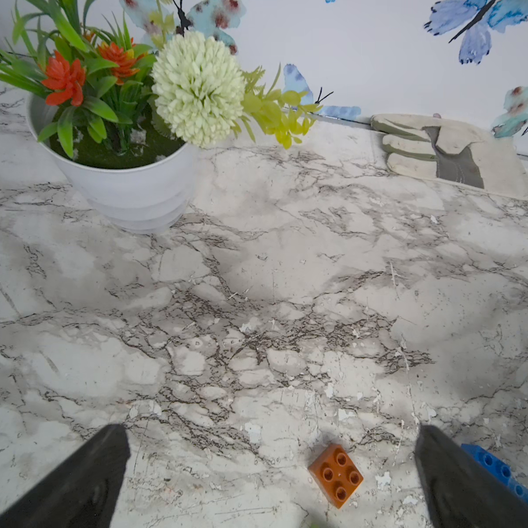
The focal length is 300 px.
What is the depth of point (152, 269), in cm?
30.7
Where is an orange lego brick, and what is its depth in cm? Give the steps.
Position in the image: (337, 475)
Opposite edges: (320, 487), (353, 463)
Span in pixels = √((353 − 320)² + (487 − 463)²) = 41 px
True span ≈ 3.3 cm
Depth = focal length × true span / span in pixels = 300 × 3.3 / 41 = 24.1 cm
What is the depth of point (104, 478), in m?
0.083
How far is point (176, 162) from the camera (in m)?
0.234
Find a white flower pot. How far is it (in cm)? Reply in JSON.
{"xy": [144, 196], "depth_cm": 24.6}
